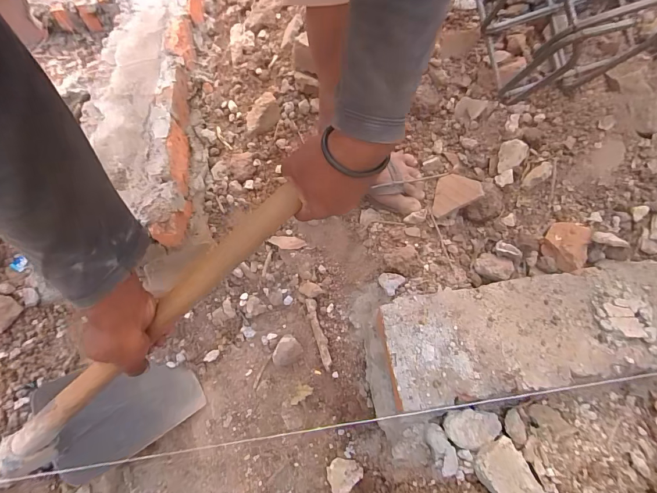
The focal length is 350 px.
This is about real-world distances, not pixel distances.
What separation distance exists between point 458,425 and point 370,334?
0.187m

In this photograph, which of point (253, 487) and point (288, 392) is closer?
point (253, 487)

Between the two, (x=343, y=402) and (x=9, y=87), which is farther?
(x=343, y=402)

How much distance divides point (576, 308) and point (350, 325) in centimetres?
36.0

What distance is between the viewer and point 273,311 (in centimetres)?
71.4

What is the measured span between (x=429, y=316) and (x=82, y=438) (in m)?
0.573

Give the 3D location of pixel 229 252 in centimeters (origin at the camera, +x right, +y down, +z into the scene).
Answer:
(-11.1, 0.6, 39.3)

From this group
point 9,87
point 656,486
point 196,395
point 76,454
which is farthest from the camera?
point 196,395

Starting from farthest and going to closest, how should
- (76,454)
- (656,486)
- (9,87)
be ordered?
(76,454) > (656,486) > (9,87)

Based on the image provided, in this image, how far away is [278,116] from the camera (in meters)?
0.721

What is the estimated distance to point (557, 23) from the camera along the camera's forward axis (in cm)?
58.3

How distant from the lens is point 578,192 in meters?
0.581

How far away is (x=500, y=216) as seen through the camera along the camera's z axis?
0.612 m

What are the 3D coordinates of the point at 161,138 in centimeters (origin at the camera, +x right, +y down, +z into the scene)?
(-31.7, -20.5, 66.6)

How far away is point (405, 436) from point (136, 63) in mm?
928

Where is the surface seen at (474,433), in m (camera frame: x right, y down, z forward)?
(0.197, 0.252, 0.475)

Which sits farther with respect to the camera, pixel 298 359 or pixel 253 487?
pixel 298 359

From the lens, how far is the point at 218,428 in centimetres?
63.0

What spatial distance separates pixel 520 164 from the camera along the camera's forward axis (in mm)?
614

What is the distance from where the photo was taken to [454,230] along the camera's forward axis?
63.5 centimetres

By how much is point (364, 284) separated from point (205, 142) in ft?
1.493

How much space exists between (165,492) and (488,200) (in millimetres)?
735

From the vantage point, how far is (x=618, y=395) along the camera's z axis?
504mm
